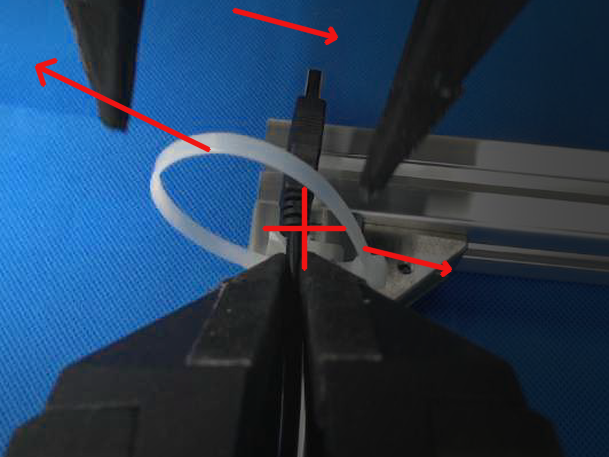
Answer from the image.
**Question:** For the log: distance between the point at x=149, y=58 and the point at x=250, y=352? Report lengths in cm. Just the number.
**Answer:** 17.7

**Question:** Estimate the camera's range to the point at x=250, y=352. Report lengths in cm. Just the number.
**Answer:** 10.1

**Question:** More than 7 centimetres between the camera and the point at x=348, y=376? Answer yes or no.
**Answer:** yes

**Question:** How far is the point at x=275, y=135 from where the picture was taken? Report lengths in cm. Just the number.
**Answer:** 21.0

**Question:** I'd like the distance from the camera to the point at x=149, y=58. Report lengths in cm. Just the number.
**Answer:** 25.5

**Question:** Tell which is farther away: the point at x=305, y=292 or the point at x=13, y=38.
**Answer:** point at x=13, y=38

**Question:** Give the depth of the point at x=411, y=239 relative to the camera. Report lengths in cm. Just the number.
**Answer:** 19.7

